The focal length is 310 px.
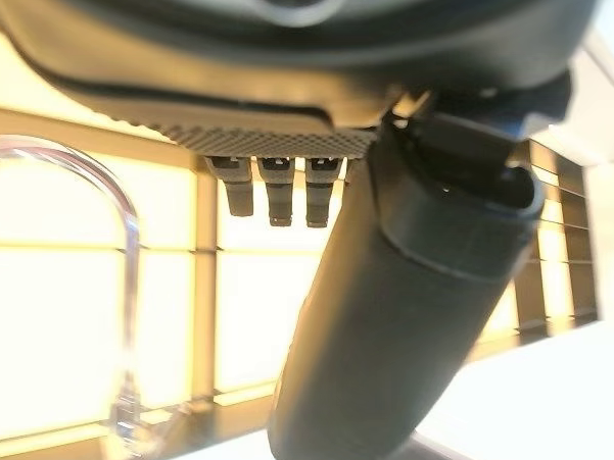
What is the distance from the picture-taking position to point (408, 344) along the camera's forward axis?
64mm

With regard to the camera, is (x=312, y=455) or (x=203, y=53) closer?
(x=203, y=53)

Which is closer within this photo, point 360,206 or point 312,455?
point 360,206

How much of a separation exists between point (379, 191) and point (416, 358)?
3.7 cm

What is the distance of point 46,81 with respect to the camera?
5.4cm

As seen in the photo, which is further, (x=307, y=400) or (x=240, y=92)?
(x=307, y=400)

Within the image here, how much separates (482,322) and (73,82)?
0.280 ft

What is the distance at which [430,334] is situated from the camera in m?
0.062

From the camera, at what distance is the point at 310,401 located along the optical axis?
0.079 m

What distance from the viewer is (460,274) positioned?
0.056m

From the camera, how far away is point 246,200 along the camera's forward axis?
0.157 m

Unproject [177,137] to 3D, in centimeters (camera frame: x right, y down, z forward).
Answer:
(-3.0, -2.2, 7.5)

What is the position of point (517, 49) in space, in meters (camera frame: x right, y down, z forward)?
(0.029, -0.025, 0.043)

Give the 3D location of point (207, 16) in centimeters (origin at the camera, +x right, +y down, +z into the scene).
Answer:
(-1.3, -2.9, 4.4)

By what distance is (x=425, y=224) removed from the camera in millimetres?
53

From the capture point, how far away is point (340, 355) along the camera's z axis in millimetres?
70

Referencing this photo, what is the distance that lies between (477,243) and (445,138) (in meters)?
0.019

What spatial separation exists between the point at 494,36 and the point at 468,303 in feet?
0.143

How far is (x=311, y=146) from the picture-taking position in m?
0.078

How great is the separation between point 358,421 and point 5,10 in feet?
0.331

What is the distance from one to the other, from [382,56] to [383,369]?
6.1cm
